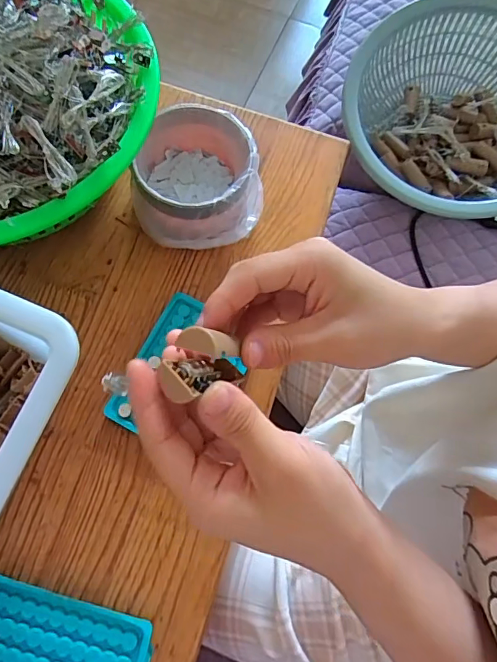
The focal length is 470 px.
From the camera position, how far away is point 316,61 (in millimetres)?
746

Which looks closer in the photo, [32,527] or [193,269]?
[32,527]

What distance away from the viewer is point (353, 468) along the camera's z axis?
450mm

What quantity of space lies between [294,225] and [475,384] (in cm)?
23.6

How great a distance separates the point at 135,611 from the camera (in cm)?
39.7

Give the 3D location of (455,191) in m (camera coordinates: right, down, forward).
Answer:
(0.262, -0.186, 0.599)

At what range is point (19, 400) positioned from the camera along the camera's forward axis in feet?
1.139

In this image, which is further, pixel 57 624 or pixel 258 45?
pixel 258 45

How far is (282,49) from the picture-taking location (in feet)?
3.997

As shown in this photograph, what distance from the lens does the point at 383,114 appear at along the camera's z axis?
648mm

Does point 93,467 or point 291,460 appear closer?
point 291,460

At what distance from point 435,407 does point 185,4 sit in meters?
1.370

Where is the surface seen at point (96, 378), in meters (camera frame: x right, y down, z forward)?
(-0.144, 0.039, 0.433)

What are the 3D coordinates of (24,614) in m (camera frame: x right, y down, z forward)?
(-0.173, 0.209, 0.375)

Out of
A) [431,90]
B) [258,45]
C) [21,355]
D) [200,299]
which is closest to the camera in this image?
[21,355]

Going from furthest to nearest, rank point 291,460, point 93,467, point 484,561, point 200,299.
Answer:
point 200,299
point 93,467
point 484,561
point 291,460

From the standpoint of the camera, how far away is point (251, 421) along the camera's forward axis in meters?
0.206

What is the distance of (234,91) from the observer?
116.6cm

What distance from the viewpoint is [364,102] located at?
0.649 meters

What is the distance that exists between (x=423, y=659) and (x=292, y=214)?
375mm

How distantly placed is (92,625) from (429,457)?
0.920ft

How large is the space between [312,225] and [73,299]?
26.3cm

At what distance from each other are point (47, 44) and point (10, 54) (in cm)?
3.1
